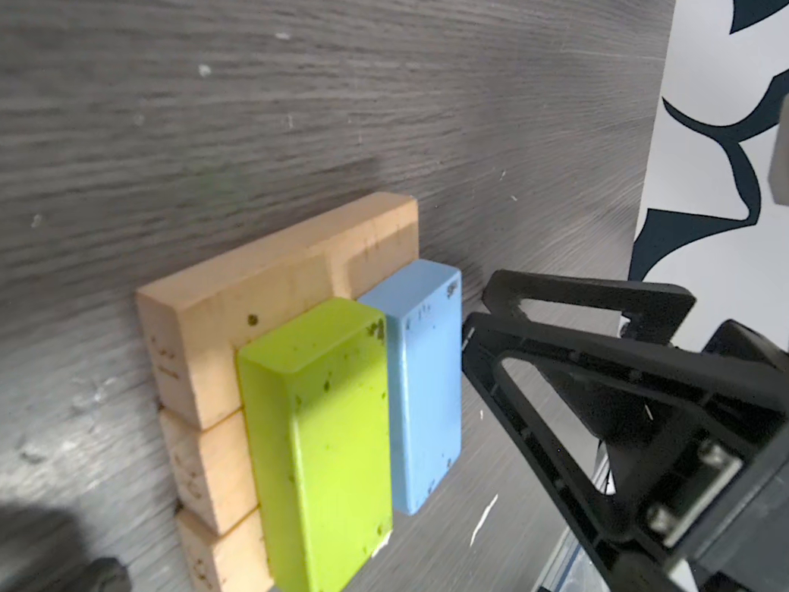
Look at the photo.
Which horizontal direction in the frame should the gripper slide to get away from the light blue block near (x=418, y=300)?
left
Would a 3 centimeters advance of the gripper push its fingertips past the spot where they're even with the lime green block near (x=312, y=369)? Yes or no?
yes
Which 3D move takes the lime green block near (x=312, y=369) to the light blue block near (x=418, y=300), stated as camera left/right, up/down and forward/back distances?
right 2.3 centimeters, up 1.2 centimeters, forward 2.7 centimeters
